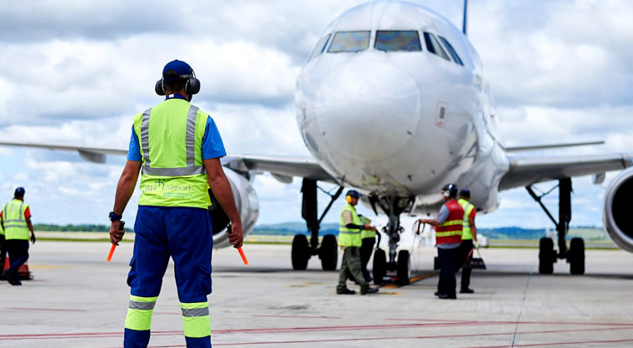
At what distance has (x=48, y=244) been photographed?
4076 centimetres

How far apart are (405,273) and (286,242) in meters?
54.0

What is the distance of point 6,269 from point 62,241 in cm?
3934

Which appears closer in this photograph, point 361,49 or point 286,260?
point 361,49

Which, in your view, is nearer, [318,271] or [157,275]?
[157,275]

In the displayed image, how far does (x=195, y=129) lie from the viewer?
4747mm

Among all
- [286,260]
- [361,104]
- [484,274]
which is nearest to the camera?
[361,104]

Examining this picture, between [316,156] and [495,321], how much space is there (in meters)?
4.86

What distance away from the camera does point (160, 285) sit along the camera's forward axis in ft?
15.7

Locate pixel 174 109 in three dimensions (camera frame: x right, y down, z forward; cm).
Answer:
(-80, -37, 481)

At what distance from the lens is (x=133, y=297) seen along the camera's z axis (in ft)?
15.4

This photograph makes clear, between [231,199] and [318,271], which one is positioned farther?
[318,271]

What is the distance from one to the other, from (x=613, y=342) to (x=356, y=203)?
19.6 ft

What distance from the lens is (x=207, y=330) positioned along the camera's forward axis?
461cm

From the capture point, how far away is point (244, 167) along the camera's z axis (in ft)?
57.4

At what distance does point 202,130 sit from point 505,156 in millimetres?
13274

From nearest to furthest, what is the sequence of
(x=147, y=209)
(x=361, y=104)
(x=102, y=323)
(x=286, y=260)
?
(x=147, y=209), (x=102, y=323), (x=361, y=104), (x=286, y=260)

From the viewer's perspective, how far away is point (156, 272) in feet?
15.5

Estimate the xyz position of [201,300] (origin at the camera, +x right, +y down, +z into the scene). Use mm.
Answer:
(-633, 696, 4651)

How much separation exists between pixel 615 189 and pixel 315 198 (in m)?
6.80

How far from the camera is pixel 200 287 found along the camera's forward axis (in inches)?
184

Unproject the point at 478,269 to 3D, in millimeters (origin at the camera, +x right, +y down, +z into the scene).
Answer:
(3903, 2298, 20570)

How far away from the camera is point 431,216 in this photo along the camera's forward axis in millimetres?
20318
